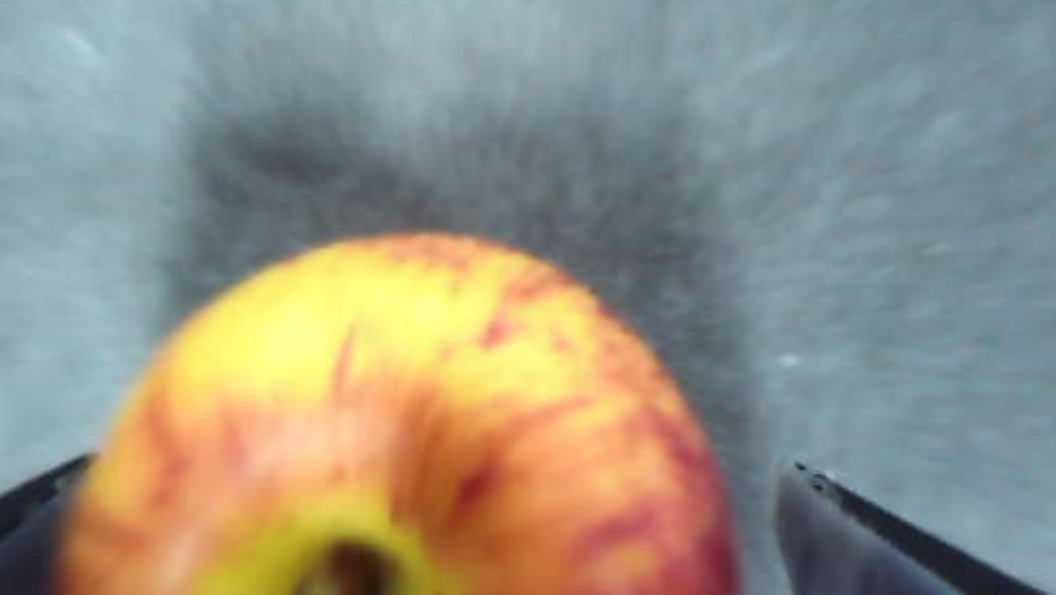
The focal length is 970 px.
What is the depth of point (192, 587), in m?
0.087
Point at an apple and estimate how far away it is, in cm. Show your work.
Location: (397, 524)
Edges: (70, 523), (727, 523)
Span in the image = 727 - 70 = 657 px
Physical span ~ 6.4 cm
Distance = focal length * physical span / span in the image = 970 * 6.4 / 657 = 9.4 cm
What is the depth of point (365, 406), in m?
0.088
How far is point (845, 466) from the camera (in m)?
0.150
